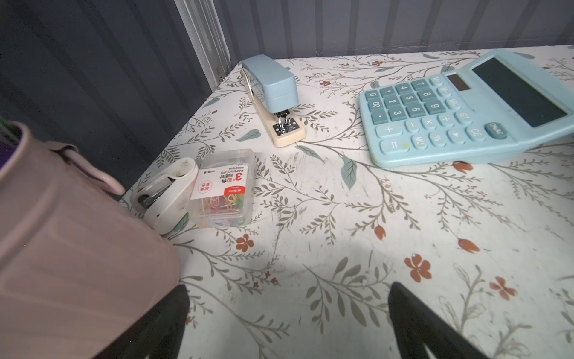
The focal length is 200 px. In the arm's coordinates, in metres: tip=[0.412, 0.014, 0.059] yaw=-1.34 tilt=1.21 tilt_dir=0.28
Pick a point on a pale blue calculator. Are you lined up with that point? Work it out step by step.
Pale blue calculator: at (475, 114)
Where the gripper would land if lowered vertically: (296, 315)
Error right in the image: about 0.172 m
Error up in the image: about 0.136 m
Image right, in the arm's axes = (cos(yaw), sin(yaw)) = (cos(-1.34), sin(-1.34)) = (0.229, -0.973)
Image up, in the arm's axes = (-sin(yaw), cos(yaw)) = (0.973, 0.229)
Move = error right * image right + error up * image up = 0.172 * (0.229, -0.973) + 0.136 * (0.973, 0.229) = (0.172, -0.136) m
Target = tip + move = (0.412, 0.014) + (0.172, -0.136) = (0.584, -0.122) m
Length of the move = sqrt(0.172^2 + (-0.136)^2) = 0.219 m
Lined up (within 0.02 m)? 0.219 >= 0.02, so no
